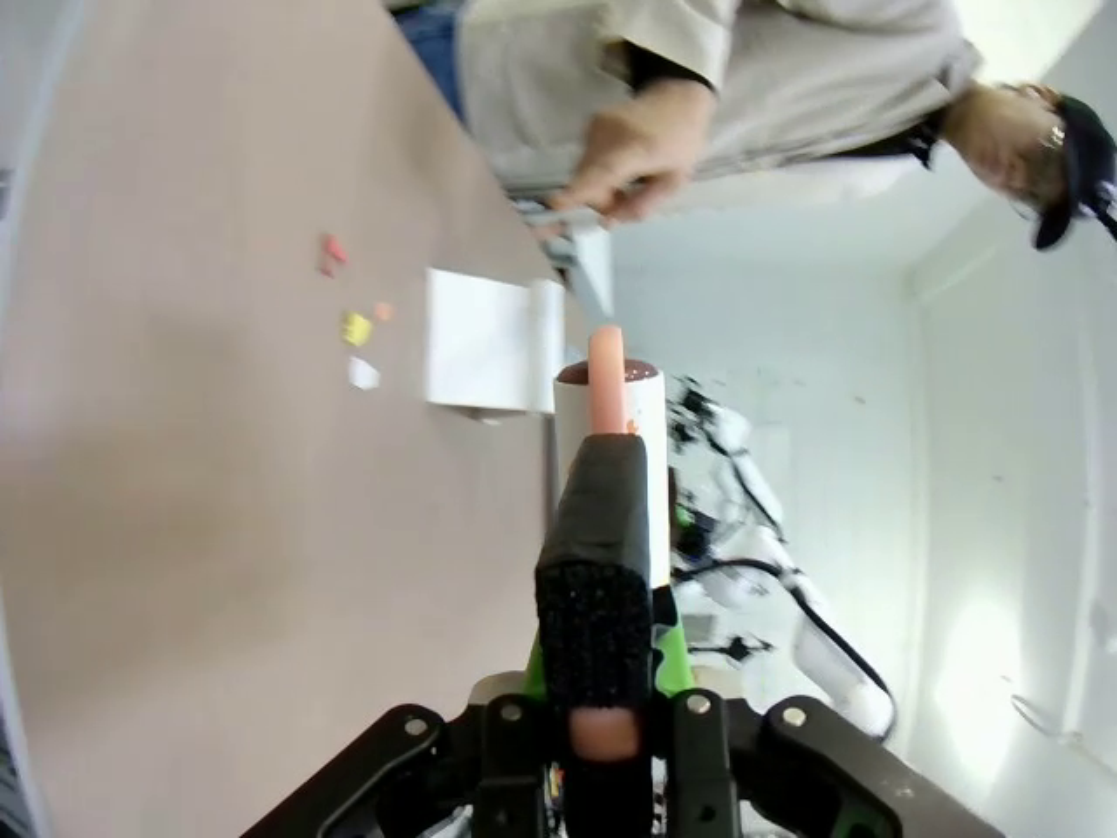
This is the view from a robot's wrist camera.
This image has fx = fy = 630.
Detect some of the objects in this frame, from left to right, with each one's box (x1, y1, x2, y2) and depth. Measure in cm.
1. yellow block: [342, 313, 373, 347]; 36.2 cm
2. white paper piece: [349, 356, 380, 391]; 37.0 cm
3. white paper piece: [426, 271, 565, 414]; 49.2 cm
4. white paper piece: [571, 225, 614, 321]; 149.6 cm

